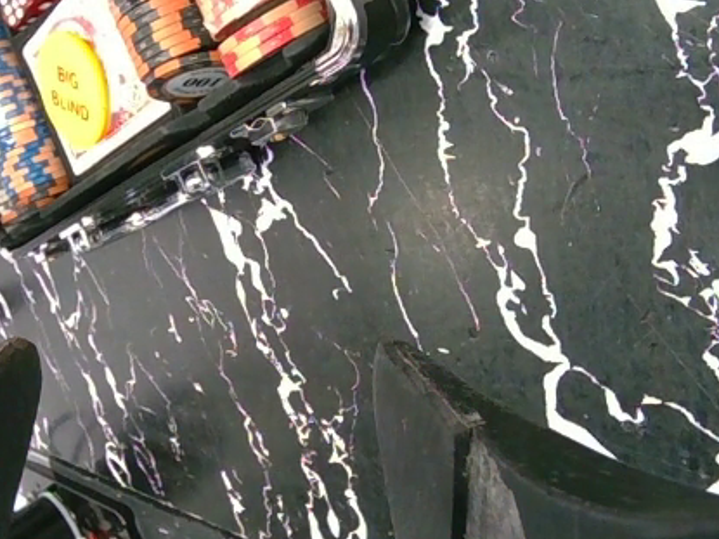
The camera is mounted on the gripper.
distant one of the spot at column 54, row 207, the spot at column 388, row 181 = the spot at column 54, row 207
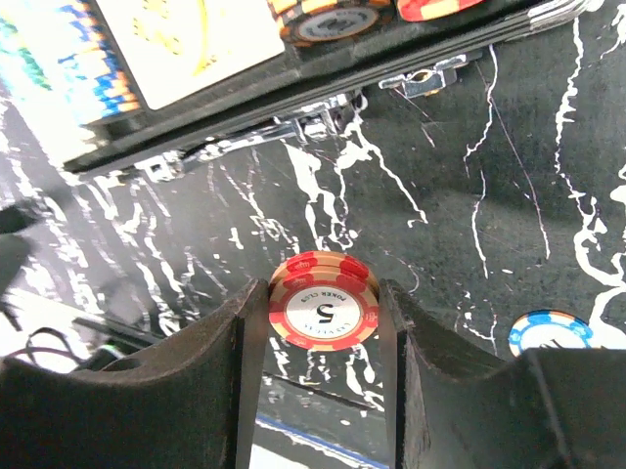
distant one of the spot at column 113, row 109, the spot at column 340, row 391 = the spot at column 340, row 391
